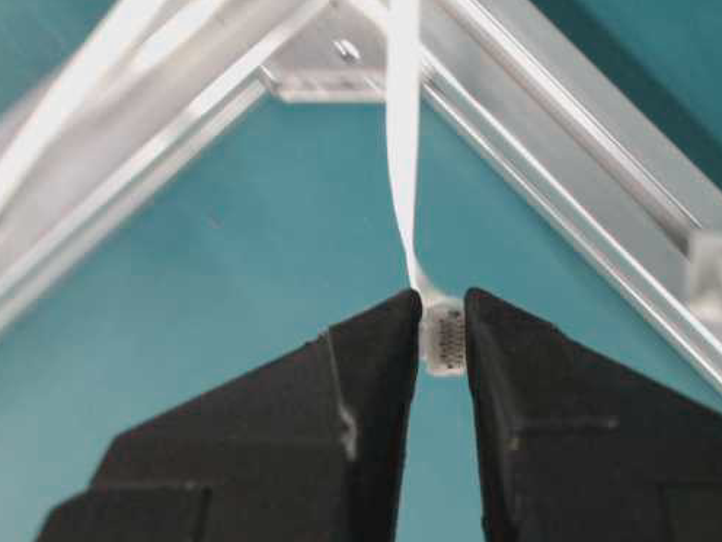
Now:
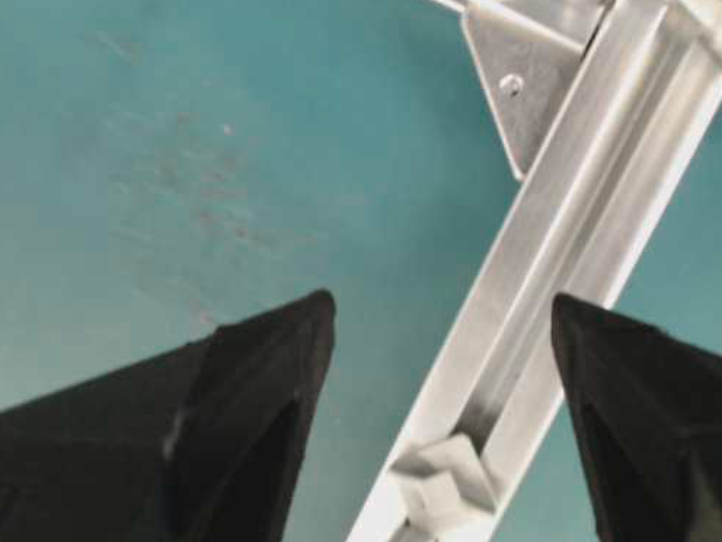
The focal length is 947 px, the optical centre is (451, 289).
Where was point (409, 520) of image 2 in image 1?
out of view
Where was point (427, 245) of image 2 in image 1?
out of view
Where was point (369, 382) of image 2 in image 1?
out of view
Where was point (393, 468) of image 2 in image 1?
out of view
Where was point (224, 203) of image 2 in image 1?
out of view
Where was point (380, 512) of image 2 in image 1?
out of view
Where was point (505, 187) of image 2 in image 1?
out of view
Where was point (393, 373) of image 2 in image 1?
out of view
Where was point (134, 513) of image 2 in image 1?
on the gripper
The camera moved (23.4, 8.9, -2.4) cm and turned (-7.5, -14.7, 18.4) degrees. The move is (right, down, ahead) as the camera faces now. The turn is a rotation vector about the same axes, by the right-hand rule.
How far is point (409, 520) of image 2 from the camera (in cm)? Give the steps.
Same point in image 1: out of view, so can't triangulate
Estimated depth ≈ 21.1 cm
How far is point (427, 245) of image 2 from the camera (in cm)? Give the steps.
Same point in image 1: out of view, so can't triangulate
Estimated depth ≈ 24.1 cm
